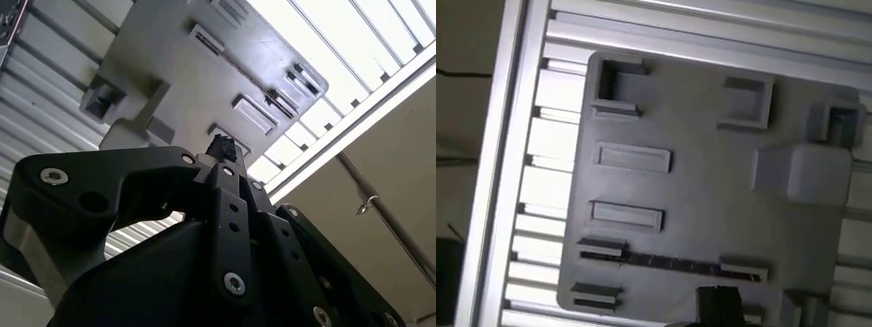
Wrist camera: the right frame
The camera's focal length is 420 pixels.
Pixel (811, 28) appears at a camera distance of 13.2 inches.
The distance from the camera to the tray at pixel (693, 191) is 13.1 inches.
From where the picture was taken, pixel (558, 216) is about 13.6 inches away.
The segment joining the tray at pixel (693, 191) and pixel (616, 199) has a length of 2.4 inches.
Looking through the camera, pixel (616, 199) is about 13.2 inches away.
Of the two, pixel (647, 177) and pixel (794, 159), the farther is pixel (647, 177).
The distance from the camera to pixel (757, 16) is 13.3 inches.
